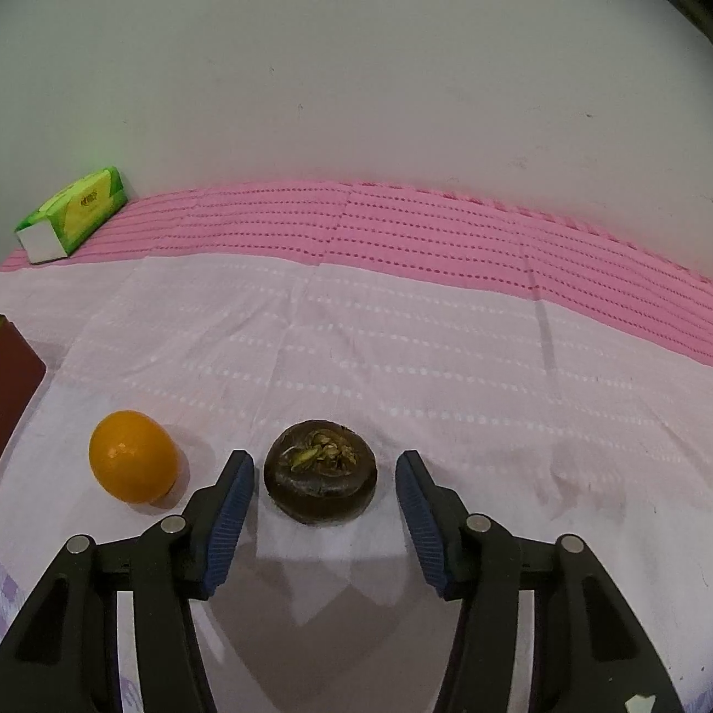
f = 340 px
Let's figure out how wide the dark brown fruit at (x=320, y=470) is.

0.038 meters

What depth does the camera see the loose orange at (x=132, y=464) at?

0.101 meters

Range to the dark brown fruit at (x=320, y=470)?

0.104 meters

